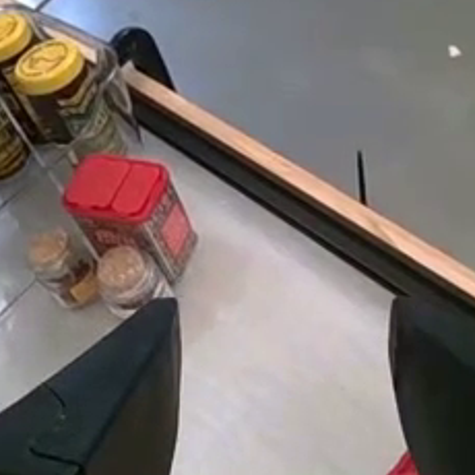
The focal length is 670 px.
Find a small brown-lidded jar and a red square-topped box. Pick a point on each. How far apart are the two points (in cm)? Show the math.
Small brown-lidded jar: at (62, 263), depth: about 45.1 cm
Red square-topped box: at (122, 201), depth: about 42.5 cm
Offset in the image plane: about 6.1 cm
Depth offset = 45.1 - 42.5 = 2.6 cm
Total distance = sqrt(offset in the image plane^2 + depth offset^2) = sqrt(6.1^2 + 2.6^2) = 6.6 cm
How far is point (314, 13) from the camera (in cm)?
201.7
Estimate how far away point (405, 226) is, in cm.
148.9
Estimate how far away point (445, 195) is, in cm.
152.0
